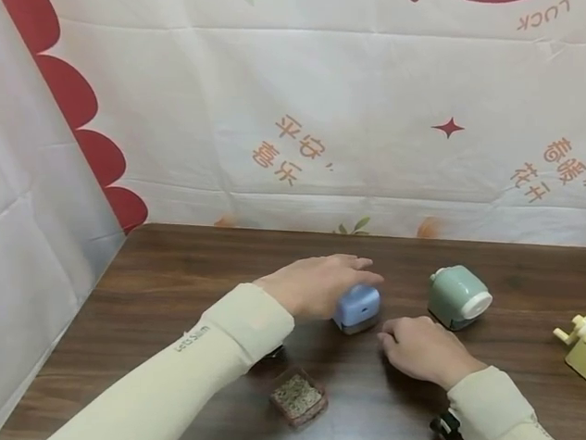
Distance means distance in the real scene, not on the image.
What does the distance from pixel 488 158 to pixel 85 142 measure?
568mm

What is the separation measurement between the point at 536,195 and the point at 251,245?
0.462m

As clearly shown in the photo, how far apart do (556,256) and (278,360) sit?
18.99 inches

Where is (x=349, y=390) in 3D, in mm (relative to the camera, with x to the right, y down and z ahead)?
(68, 234, 528)

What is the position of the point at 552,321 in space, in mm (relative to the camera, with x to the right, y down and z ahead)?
(368, 160, 565)

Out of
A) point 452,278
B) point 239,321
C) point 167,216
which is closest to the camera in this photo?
point 239,321

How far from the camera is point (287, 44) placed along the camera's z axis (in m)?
0.542

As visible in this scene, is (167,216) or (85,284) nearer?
(85,284)

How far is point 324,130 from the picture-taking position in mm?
616

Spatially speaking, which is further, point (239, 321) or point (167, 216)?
point (167, 216)

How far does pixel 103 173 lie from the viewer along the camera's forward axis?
0.725 m

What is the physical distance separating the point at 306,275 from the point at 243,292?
73 millimetres

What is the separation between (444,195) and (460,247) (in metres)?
0.110

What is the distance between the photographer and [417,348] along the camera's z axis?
0.447 metres

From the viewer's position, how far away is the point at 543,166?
59.2 centimetres

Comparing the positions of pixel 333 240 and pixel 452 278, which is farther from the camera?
pixel 333 240

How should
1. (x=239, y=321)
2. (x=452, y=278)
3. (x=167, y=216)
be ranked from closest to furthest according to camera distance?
(x=239, y=321) < (x=452, y=278) < (x=167, y=216)

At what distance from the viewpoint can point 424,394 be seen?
0.506 m

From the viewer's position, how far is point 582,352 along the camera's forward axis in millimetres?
476

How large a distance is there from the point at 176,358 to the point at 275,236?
0.402 metres

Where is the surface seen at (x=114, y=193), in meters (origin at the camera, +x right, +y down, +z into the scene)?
(-0.274, -0.043, 0.758)

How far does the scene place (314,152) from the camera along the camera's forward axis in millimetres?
641

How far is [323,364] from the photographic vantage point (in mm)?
560
